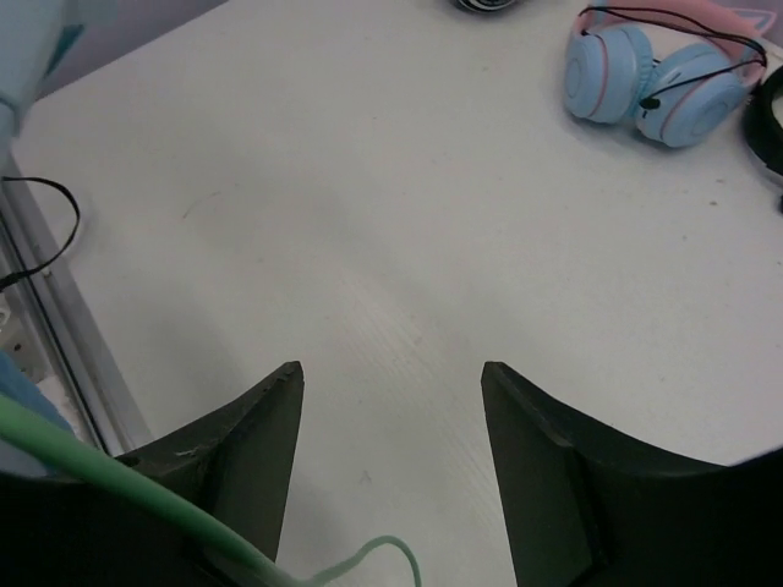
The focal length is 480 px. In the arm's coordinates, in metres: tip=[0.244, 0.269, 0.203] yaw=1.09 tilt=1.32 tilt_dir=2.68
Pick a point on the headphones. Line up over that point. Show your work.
Headphones: pixel (675, 98)
Going straight down, the gripper lands at: (421, 468)
Error right in the picture ≈ 0.219 m
Error up in the picture ≈ 0.270 m
Picture right, in the arm's axes = (cos(yaw), sin(yaw)) = (cos(1.09), sin(1.09)) = (0.462, 0.887)
Picture up, in the arm's axes = (-sin(yaw), cos(yaw)) = (-0.887, 0.462)
Move = error right × picture right + error up × picture up = 0.219 × (0.462, 0.887) + 0.270 × (-0.887, 0.462) = (-0.138, 0.319) m
Target = tip + move = (0.244, 0.269) + (-0.138, 0.319) = (0.106, 0.588) m
Distance to move = √((-0.138)² + 0.319²) = 0.348 m
Already lined up (within 0.02 m)? 0.348 ≥ 0.02, so no
